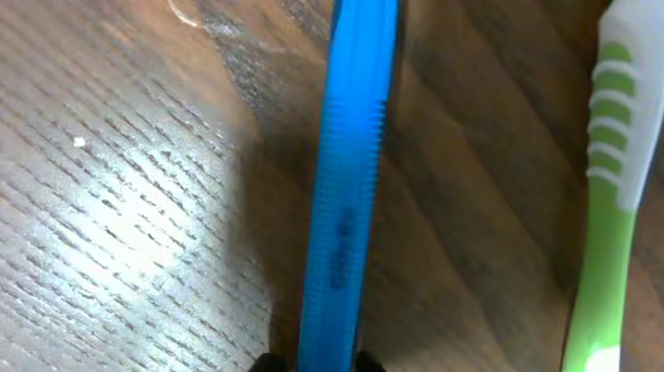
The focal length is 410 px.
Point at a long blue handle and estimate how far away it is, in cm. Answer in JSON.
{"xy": [364, 20], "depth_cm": 7.0}
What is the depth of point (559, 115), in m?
0.081
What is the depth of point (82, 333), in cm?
9.5
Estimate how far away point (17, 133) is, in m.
0.079
